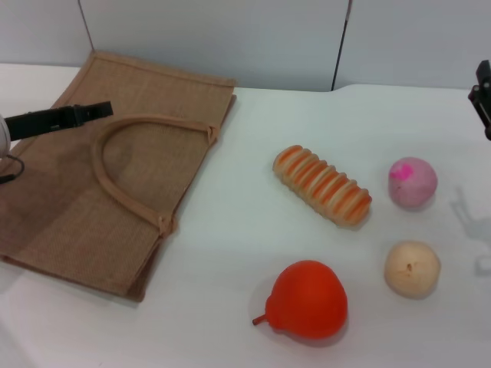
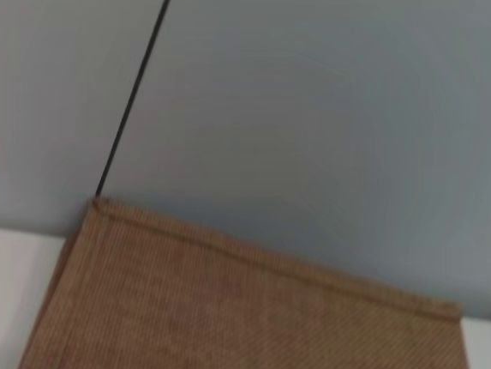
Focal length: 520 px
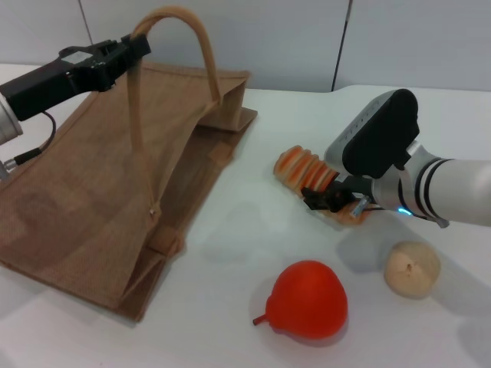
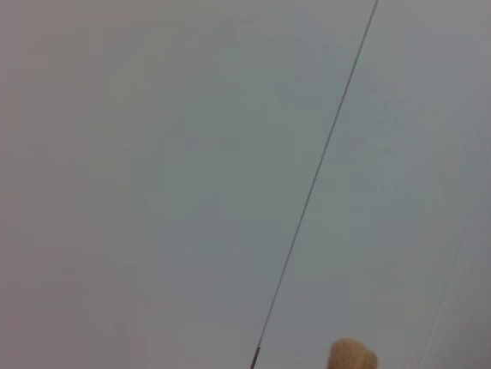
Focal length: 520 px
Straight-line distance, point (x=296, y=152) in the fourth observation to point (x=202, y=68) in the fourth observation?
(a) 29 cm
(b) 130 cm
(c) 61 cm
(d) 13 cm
(d) 13 cm
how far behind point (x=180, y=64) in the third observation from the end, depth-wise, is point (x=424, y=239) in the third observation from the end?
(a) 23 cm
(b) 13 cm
(b) 13 cm
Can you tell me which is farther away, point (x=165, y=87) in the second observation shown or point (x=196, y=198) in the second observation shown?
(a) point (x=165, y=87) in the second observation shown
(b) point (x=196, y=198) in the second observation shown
(b) point (x=196, y=198) in the second observation shown
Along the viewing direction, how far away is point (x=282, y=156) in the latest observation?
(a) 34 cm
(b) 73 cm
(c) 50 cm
(c) 50 cm
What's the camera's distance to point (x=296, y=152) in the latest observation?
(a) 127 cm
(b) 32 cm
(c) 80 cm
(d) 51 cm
(d) 51 cm
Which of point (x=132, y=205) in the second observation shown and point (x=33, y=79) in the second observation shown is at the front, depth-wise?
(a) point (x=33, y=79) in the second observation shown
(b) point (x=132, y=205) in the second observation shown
(a) point (x=33, y=79) in the second observation shown
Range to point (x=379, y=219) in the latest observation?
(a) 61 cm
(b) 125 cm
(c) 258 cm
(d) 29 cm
(a) 61 cm
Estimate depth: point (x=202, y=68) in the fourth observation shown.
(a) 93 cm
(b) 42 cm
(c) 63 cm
(b) 42 cm
